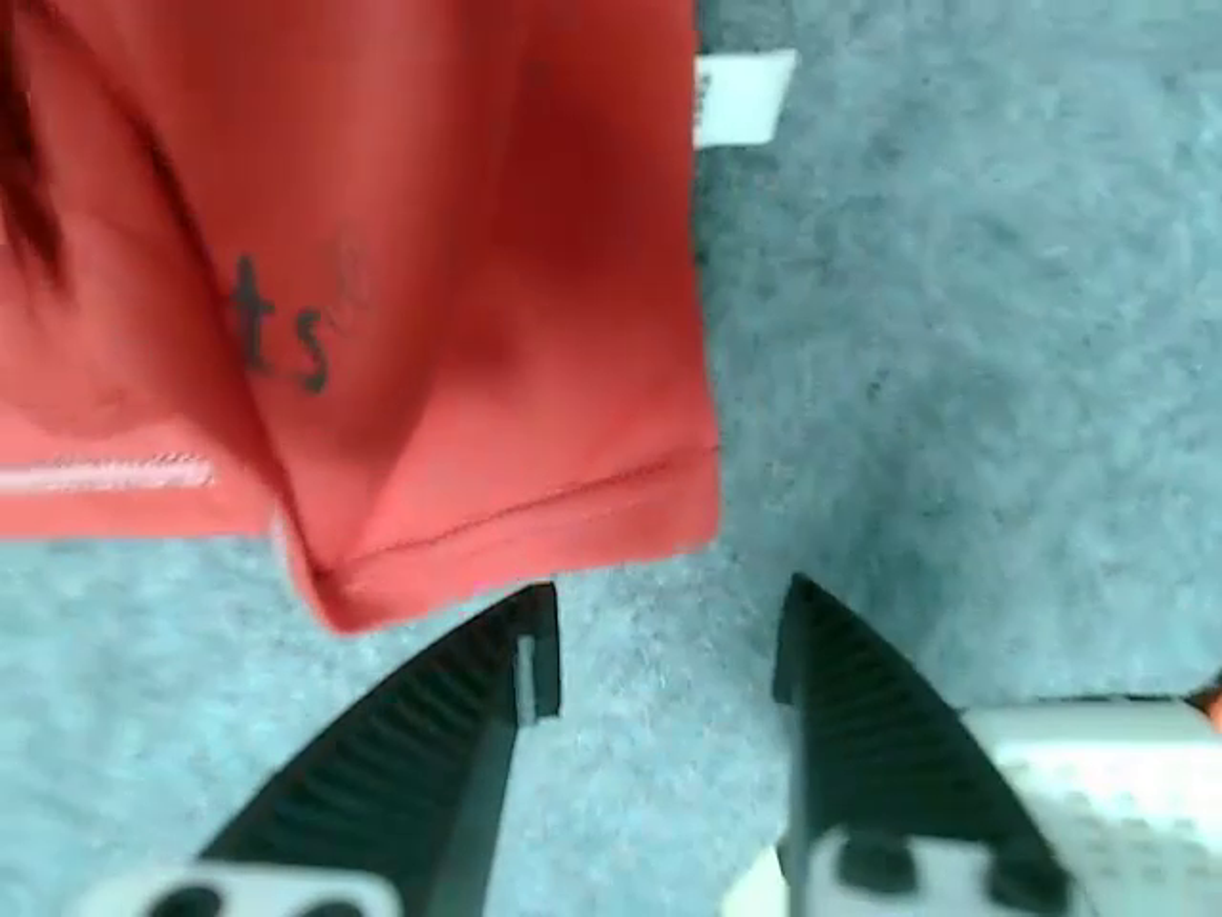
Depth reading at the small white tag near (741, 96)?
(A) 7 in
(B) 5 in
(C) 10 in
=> (B) 5 in
